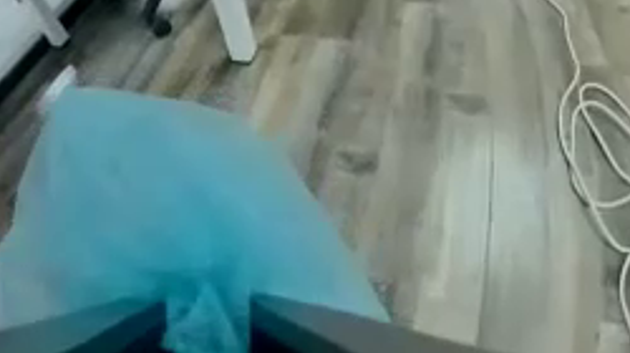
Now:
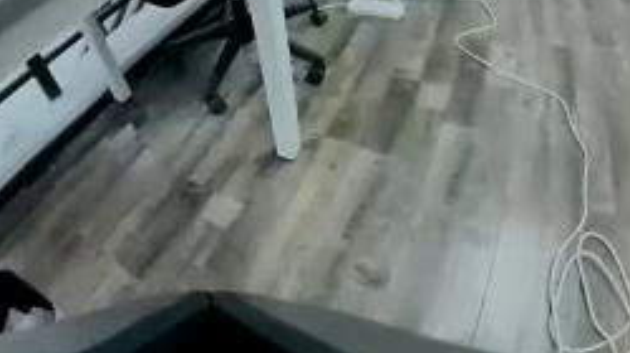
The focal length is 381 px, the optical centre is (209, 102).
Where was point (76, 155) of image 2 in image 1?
[16, 106]
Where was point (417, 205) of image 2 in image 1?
[394, 82]
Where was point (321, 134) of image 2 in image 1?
[277, 34]
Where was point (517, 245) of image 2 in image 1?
[513, 106]
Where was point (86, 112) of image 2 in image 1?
[22, 62]
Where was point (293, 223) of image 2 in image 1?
[260, 122]
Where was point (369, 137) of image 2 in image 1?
[328, 28]
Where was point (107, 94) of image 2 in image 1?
[42, 41]
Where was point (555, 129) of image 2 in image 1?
out of view
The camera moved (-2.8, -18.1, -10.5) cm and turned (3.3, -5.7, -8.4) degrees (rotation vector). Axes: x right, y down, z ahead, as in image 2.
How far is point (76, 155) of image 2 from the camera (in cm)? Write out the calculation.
In image 1: (16, 106)
Lens distortion: too large to triangulate
Depth by eye: about 125.9 cm
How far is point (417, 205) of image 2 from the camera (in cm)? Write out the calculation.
In image 1: (394, 82)
Lens distortion: too large to triangulate
Depth by eye: about 82.3 cm
